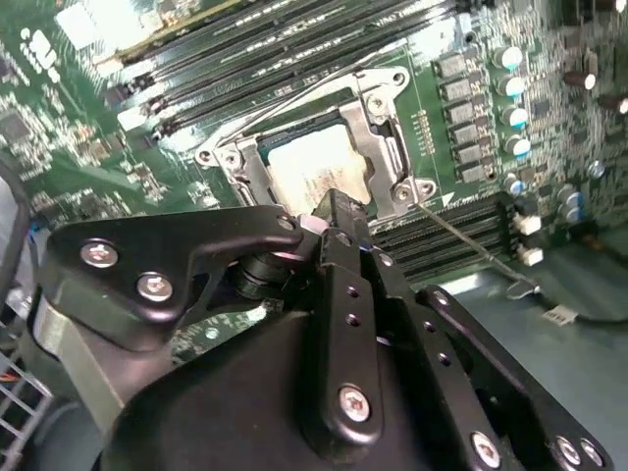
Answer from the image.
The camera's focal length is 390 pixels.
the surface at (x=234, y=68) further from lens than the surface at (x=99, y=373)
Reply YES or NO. YES
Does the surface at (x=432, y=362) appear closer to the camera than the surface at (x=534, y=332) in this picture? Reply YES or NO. YES
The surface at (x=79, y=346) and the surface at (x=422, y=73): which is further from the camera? the surface at (x=422, y=73)
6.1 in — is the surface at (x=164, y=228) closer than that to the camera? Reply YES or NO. YES
